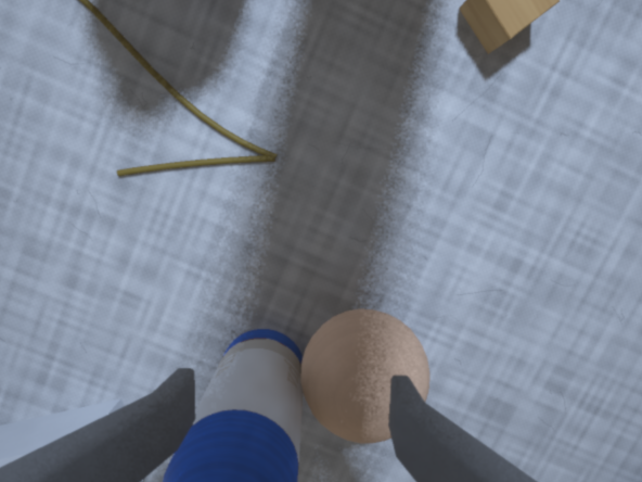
distance from camera to the block at (505, 10), in millimeters?
Answer:
209
What's the range from the camera to point (469, 415), in millimeters?
Answer:
271
The bottle at (243, 429) is how far from the camera, in millimeters?
Answer:
160
what depth is the ball at (360, 372) at
In millimeters, please.
Answer:
199
Can you tell how far point (601, 351) is from the camera, in millimeters?
Answer:
266
Say the depth of point (540, 447). In millimeters, please.
Answer:
275
Need depth of point (152, 74) from the camera. In millimeters, please.
Answer:
236
the depth at point (293, 17), in millimeters?
Answer:
235
